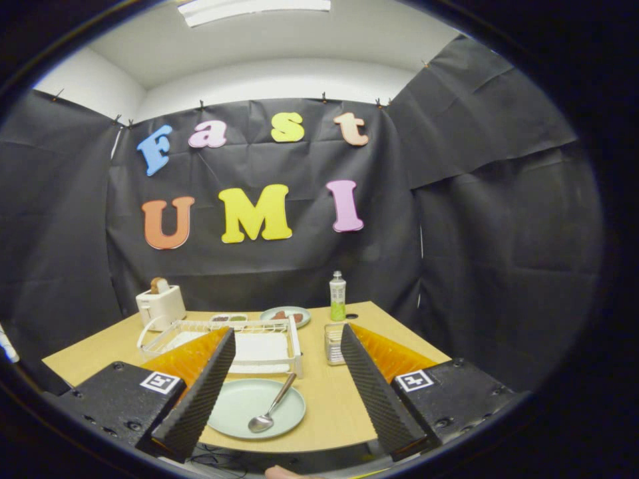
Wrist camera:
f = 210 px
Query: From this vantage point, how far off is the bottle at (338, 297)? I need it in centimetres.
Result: Roughly 74.9 cm.
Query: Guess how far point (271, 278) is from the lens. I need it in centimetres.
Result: The depth is 100.1 cm.
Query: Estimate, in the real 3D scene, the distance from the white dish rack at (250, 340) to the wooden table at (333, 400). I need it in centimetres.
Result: The distance is about 36.1 cm.
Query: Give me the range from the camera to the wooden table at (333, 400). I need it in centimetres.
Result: I'd estimate 29.7 cm.
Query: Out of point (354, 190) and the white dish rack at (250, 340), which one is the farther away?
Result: My answer is point (354, 190).
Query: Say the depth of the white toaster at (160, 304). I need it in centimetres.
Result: Approximately 55.8 cm.
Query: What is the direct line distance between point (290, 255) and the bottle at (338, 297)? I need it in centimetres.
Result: I get 37.6 cm.
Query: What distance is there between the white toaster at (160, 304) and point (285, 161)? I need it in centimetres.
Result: Best guess: 95.3 cm.
